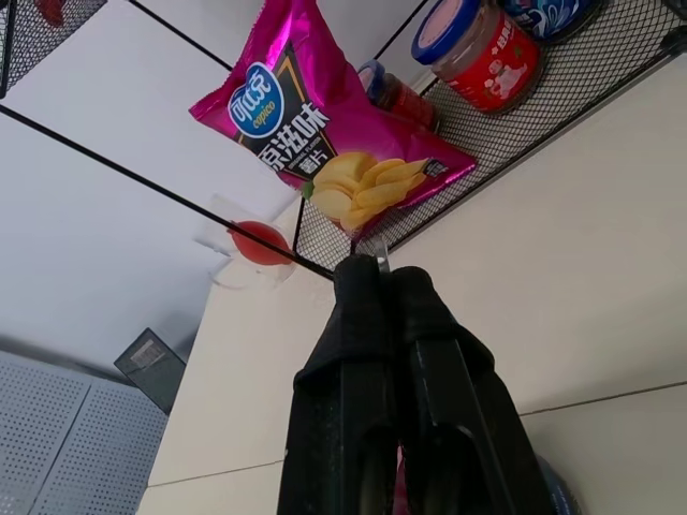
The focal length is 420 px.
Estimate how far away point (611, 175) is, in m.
0.232
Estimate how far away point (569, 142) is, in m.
0.267
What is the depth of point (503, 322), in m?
0.248
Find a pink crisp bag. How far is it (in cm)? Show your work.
Pixel: (292, 102)
Opposite edges: (244, 51), (433, 194)
Size in pixels = √((433 − 244)² + (194 − 51)²) = 237 px
Actual size ≈ 18.6 cm
Distance from the camera = focal length × actual size ÷ size in pixels = 420 × 18.6 ÷ 237 = 33.0 cm
